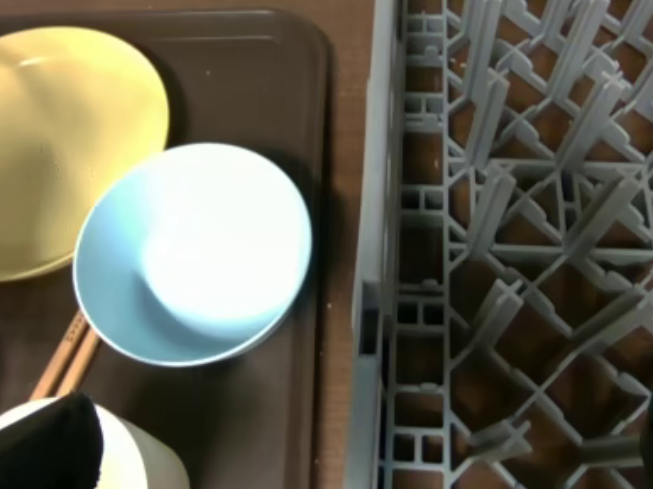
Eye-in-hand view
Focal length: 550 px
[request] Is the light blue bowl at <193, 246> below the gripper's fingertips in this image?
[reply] No.
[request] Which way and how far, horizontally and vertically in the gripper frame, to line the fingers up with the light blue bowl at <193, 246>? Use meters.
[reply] The alignment correction needed for the light blue bowl at <193, 246> in the gripper's frame is 0.096 m to the left and 0.063 m down.
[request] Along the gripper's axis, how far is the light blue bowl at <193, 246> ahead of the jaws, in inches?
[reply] Something like 8.3 in.
